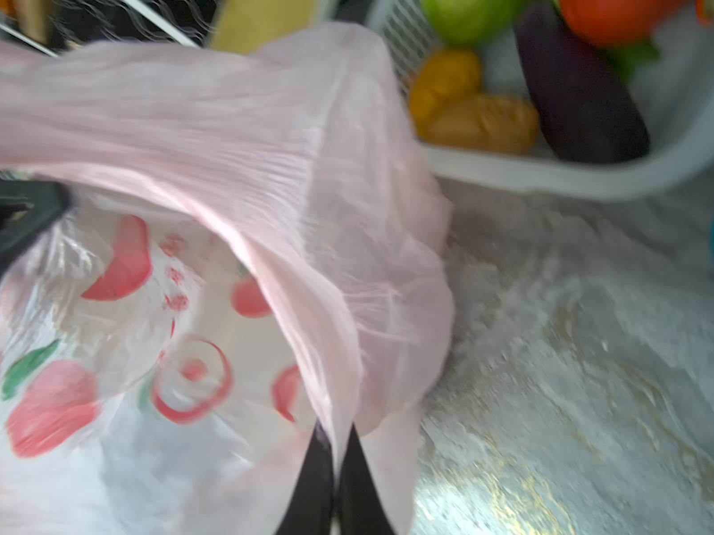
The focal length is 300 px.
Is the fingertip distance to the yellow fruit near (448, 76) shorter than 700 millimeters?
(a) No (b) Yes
(b) Yes
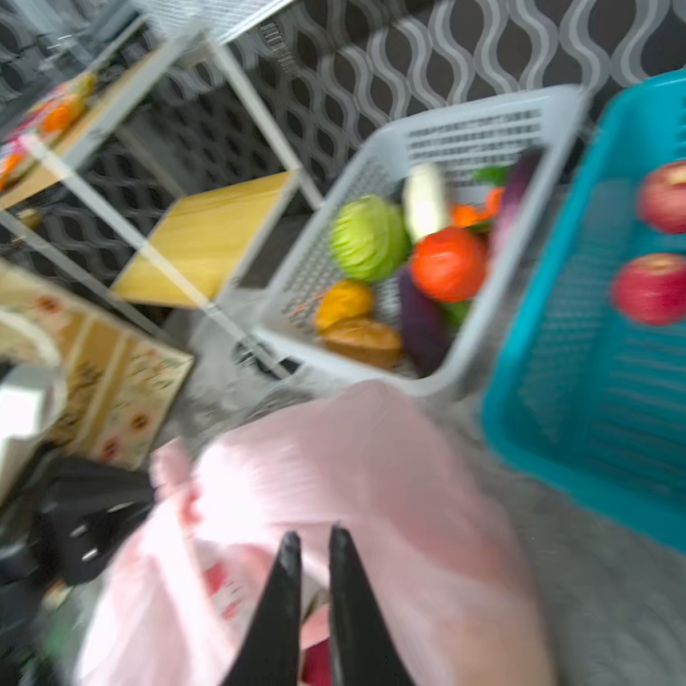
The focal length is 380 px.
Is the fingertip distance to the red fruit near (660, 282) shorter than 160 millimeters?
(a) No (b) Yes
(a) No
